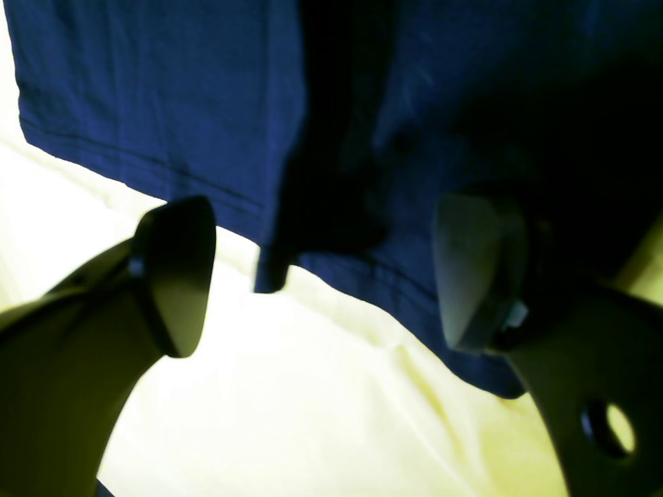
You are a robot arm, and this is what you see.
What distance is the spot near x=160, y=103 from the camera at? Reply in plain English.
187 millimeters, roughly.

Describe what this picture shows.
Two dark gripper fingers are spread apart over the hemmed edge of a dark blue cloth, which lies on a pale, cream-coloured, wrinkled surface.

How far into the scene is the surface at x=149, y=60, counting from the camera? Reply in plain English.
It's roughly 180 millimeters from the lens.

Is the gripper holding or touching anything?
The gripper's fingers are open and reach over the edge of some cloth, but it isn't clear whether they are touching it.

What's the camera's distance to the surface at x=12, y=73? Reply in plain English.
Estimated at 252 millimeters.

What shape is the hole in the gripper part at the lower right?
Round or oval

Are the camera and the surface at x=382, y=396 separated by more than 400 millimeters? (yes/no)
No

